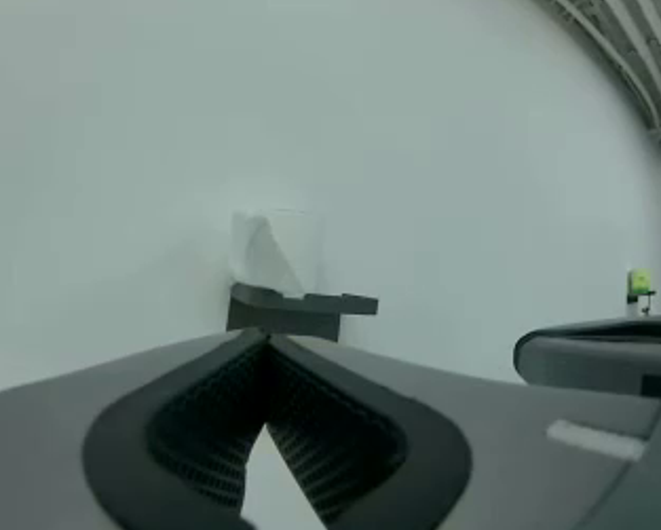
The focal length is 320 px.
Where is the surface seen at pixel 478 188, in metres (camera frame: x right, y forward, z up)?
(0.334, 0.689, 0.156)

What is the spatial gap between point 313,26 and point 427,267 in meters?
0.503

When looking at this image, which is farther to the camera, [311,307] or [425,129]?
[425,129]

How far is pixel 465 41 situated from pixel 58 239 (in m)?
1.032

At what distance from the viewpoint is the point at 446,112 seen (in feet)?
2.148

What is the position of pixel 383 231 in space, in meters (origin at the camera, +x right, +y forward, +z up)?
(0.091, 0.552, 0.056)

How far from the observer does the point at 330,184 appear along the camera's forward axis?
0.502 m

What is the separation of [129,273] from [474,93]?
33.35 inches

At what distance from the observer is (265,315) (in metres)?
0.450

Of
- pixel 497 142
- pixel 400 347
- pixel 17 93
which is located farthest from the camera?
pixel 497 142

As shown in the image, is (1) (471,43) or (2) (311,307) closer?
(2) (311,307)

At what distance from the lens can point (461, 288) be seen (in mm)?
649

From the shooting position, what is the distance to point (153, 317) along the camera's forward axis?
0.381 m

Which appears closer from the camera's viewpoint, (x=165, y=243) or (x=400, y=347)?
(x=165, y=243)

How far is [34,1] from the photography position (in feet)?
0.808

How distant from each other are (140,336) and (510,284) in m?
0.751

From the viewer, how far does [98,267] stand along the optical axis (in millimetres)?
343

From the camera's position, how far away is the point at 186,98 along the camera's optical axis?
387 millimetres

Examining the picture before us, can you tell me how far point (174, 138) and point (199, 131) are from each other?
0.039 m

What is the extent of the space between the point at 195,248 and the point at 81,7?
17.13 inches

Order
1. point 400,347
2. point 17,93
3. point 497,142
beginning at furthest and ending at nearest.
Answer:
point 497,142 → point 400,347 → point 17,93

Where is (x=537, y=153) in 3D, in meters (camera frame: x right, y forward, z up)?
(0.627, 0.857, 0.295)

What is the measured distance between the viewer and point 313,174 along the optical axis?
0.488m
